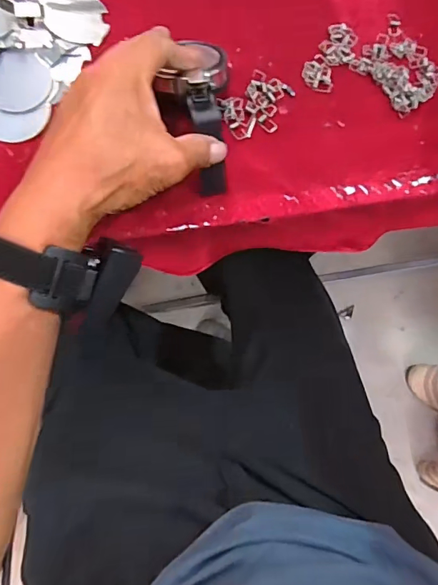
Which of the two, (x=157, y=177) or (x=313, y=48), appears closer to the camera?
(x=157, y=177)

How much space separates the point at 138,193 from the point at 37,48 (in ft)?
0.62

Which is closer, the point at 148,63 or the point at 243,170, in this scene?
the point at 148,63

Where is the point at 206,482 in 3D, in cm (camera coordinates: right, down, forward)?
(-1.1, 17.6, 44.2)

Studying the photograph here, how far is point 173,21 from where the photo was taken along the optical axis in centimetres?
38.1

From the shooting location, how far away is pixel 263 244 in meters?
0.43

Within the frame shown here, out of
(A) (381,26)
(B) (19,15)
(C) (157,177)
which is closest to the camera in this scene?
(C) (157,177)

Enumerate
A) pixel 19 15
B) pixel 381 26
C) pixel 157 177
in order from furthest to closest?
pixel 381 26
pixel 19 15
pixel 157 177

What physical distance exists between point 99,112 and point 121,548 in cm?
35.8

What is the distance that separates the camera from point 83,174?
252mm

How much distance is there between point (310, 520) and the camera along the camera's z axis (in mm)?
411

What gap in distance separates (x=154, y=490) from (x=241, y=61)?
39.6cm

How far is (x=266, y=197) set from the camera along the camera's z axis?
0.36 m

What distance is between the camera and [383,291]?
101.4 cm

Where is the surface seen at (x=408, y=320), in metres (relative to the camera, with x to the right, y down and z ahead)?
(0.441, 0.059, 1.021)

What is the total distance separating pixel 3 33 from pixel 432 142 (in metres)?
0.38

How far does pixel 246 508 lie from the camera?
1.350 feet

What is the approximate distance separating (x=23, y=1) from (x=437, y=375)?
0.98 meters

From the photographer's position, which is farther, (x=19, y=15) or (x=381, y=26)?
(x=381, y=26)

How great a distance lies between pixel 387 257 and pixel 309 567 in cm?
75.2

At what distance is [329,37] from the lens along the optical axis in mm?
383

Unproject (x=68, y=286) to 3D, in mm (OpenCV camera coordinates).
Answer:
(-87, -5, 263)

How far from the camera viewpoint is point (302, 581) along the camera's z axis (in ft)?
1.13
